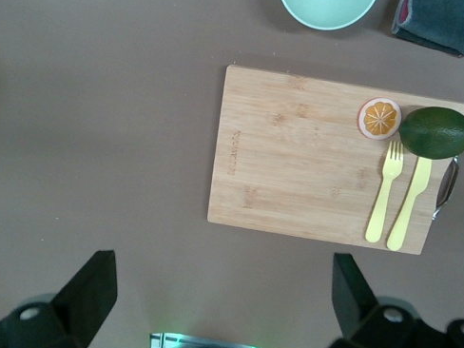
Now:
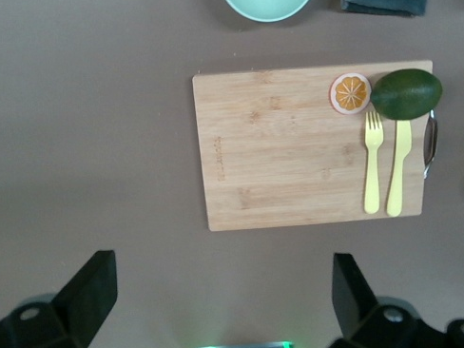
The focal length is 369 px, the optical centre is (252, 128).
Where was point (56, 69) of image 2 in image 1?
[96, 28]
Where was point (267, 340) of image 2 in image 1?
[236, 341]
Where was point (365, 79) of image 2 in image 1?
[398, 108]
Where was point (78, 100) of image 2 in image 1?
[110, 62]
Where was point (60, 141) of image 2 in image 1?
[83, 98]
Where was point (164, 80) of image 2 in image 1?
[198, 62]
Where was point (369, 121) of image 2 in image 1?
[391, 150]
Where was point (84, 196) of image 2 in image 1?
[93, 157]
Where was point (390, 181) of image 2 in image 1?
[397, 214]
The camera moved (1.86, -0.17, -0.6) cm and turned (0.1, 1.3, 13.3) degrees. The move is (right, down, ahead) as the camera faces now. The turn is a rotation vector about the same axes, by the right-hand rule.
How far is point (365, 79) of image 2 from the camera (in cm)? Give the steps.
Match in image 1: (398, 108)
Lens distortion: small
With the camera's turn undone = (398, 108) rotated by (-0.1, -1.3, -13.3) degrees = (380, 77)
Shift in x = 380 - 365 = 15 px
Pixels from centre = 380 - 252 = 128 px
Depth = (focal length * move right - pixels from centre * move ahead) / shift = (369 * 1.86 - 128 * (-0.6)) / 15 = (686.34 - (-76.8)) / 15 = 763.14 / 15 = 50.9 cm
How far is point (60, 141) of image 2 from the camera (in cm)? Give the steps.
Match in image 1: (83, 98)
Lens distortion: small
With the camera's turn undone = (83, 98) rotated by (-0.1, -1.3, -13.3) degrees = (71, 139)
Shift in x = 71 - 60 = 11 px
Pixels from centre = 71 - 252 = -181 px
Depth = (focal length * move right - pixels from centre * move ahead) / shift = (369 * 1.86 - (-181) * (-0.6)) / 11 = (686.34 - 108.6) / 11 = 577.74 / 11 = 52.5 cm
